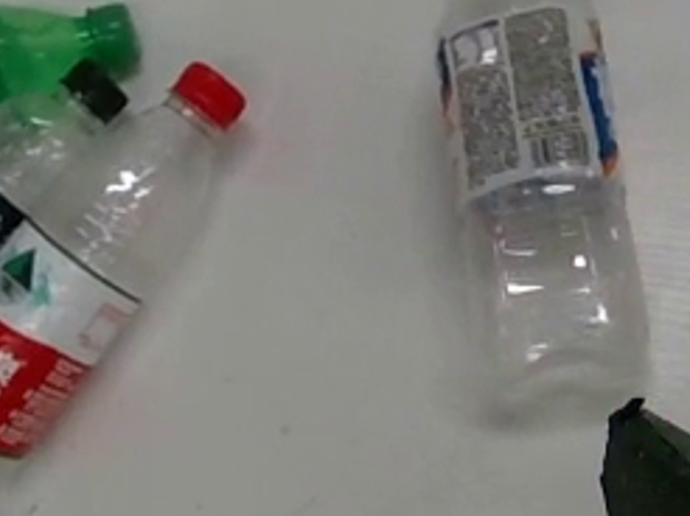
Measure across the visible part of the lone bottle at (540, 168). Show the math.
True size ~ 6.1 cm
Endpoints: (454, 181), (618, 157)
Size in the image = sqrt((618 - 454)**2 + (181 - 157)**2) = 166 px
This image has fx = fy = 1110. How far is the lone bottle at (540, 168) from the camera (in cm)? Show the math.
Distance from the camera = focal length * true size / size in the image = 1110 * 6.1 / 166 = 40.8 cm
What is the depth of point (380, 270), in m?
0.48
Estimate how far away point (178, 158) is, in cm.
48.4
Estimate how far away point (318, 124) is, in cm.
51.1
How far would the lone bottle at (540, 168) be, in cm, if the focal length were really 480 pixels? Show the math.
Distance from the camera = focal length * true size / size in the image = 480 * 6.1 / 166 = 17.6 cm
